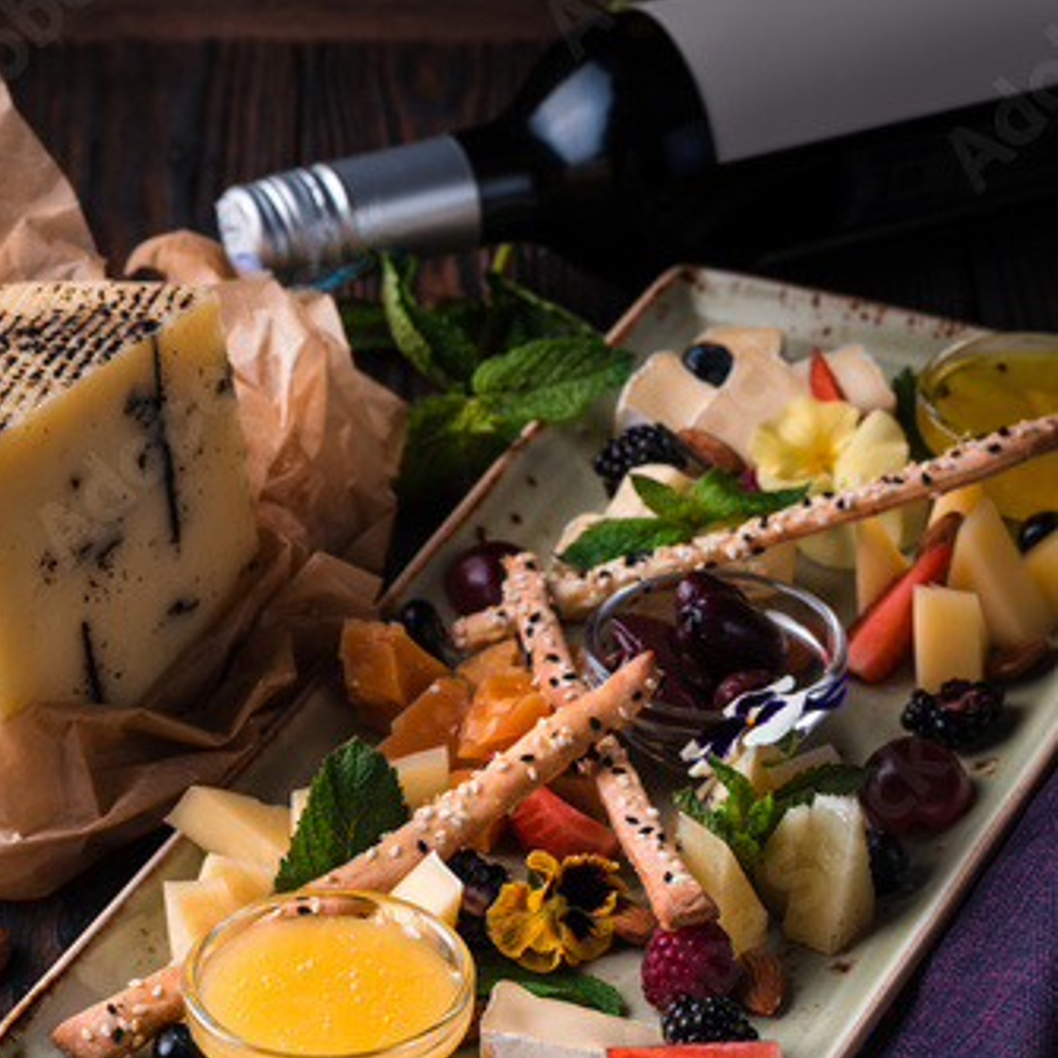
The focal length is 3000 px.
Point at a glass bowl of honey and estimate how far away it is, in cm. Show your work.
Pixel: (330, 999)
Edges: (184, 1002), (472, 996)
Size in the image = √((472 - 184)² + (1002 - 996)²) = 288 px
Real size ≈ 6.6 cm
Depth = focal length × real size / size in the image = 3000 × 6.6 / 288 = 68.8 cm
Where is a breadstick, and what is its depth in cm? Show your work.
Pixel: (390, 854)
Edges: (74, 1056), (655, 677)
Size in the image = √((655 - 74)² + (1056 - 677)²) = 694 px
Real size ≈ 17.2 cm
Depth = focal length × real size / size in the image = 3000 × 17.2 / 694 = 74.4 cm
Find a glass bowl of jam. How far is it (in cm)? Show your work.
Pixel: (712, 649)
Edges: (582, 671), (841, 626)
Size in the image = √((841 - 582)² + (671 - 626)²) = 263 px
Real size ≈ 7.1 cm
Depth = focal length × real size / size in the image = 3000 × 7.1 / 263 = 81.0 cm
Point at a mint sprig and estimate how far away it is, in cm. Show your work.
Pixel: (677, 516)
Edges: (560, 554), (806, 487)
Size in the image = √((806 - 560)² + (554 - 487)²) = 255 px
Real size ≈ 7.3 cm
Depth = focal length × real size / size in the image = 3000 × 7.3 / 255 = 85.9 cm
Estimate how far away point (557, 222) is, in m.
0.998
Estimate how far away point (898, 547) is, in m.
0.881
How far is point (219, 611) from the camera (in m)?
0.834
